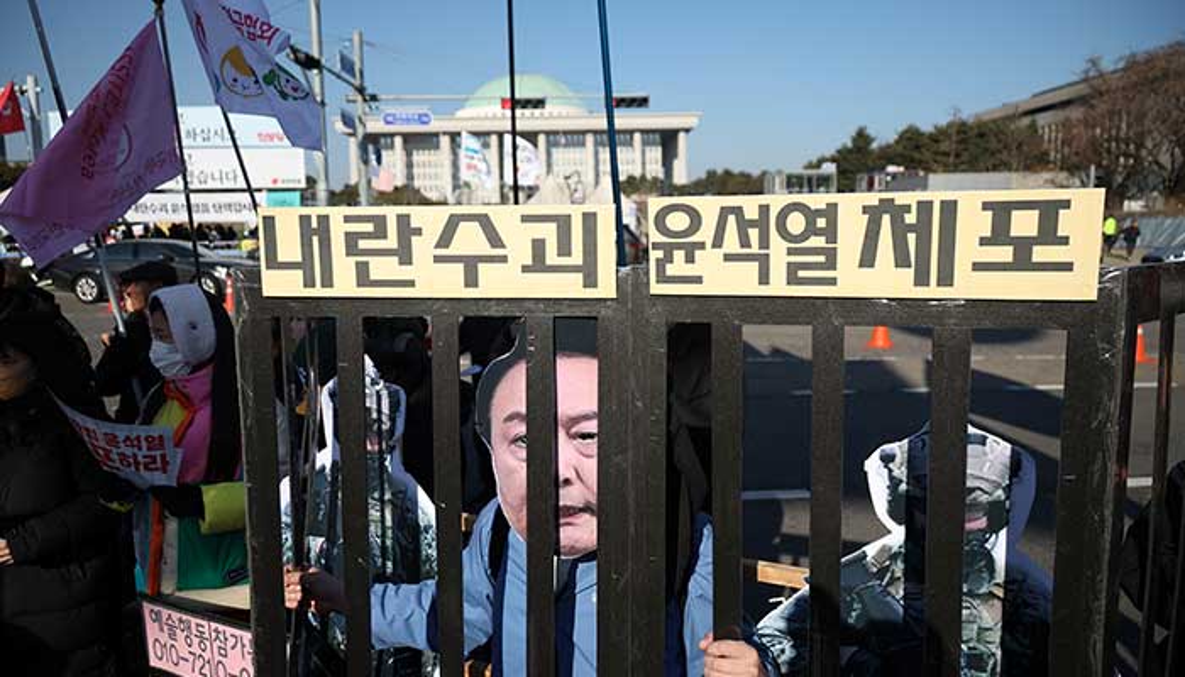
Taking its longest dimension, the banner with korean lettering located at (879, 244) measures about 0.65 metres.
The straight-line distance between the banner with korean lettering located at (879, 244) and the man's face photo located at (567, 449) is 0.64 metres.
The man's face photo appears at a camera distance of 2.03 metres.
